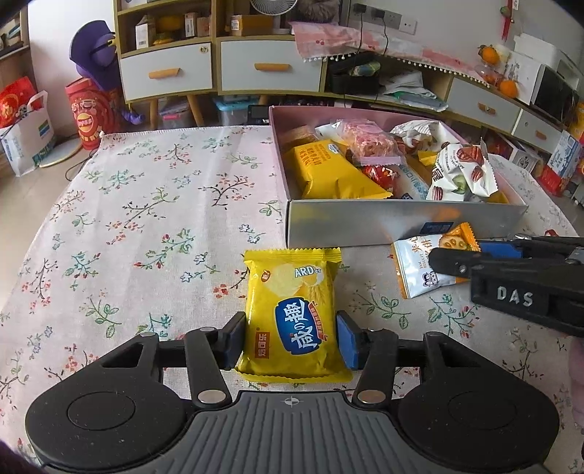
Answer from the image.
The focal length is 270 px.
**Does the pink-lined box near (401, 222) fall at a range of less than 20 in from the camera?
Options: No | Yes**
Yes

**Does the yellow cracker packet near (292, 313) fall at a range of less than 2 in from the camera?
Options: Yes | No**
No

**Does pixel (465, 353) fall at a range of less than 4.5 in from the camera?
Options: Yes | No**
Yes

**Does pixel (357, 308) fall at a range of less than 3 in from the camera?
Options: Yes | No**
No

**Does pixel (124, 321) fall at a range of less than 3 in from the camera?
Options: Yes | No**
No

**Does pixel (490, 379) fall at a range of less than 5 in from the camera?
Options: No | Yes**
Yes

